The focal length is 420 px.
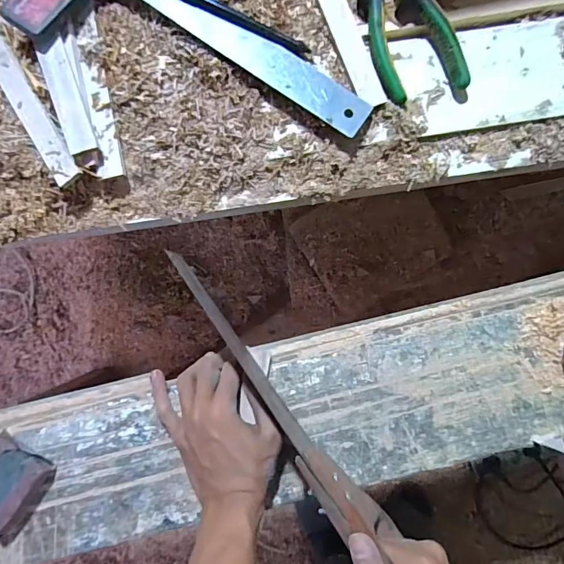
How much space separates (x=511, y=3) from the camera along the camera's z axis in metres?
0.381

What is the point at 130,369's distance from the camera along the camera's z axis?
2.763ft

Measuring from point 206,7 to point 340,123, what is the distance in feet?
0.519

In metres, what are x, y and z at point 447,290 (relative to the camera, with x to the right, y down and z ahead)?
(0.335, 0.017, 0.842)

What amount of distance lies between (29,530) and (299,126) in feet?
1.461

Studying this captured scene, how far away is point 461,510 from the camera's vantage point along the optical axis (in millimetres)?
948

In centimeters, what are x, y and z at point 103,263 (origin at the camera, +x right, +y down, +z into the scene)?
(-35.8, -3.8, 84.1)

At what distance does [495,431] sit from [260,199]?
0.992 ft

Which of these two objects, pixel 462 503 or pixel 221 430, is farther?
pixel 462 503

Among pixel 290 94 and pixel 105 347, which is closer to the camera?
pixel 290 94

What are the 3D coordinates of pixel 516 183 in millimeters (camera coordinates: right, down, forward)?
(413, -173, 734)

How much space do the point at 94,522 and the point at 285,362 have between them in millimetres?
228

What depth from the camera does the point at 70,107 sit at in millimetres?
357

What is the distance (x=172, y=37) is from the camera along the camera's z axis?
378 millimetres

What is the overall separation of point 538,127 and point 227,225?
20.46 inches

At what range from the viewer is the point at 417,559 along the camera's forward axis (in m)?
0.297

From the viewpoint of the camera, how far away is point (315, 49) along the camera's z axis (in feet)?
1.253

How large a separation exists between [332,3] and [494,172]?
0.707ft

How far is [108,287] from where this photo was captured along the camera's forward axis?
0.818 metres

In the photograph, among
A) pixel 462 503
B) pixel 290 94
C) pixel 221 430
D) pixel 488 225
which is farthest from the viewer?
pixel 462 503

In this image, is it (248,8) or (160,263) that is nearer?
(248,8)

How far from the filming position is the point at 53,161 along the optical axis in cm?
36.5

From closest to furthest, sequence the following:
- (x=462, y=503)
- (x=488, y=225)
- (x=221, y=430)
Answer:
(x=221, y=430) → (x=488, y=225) → (x=462, y=503)
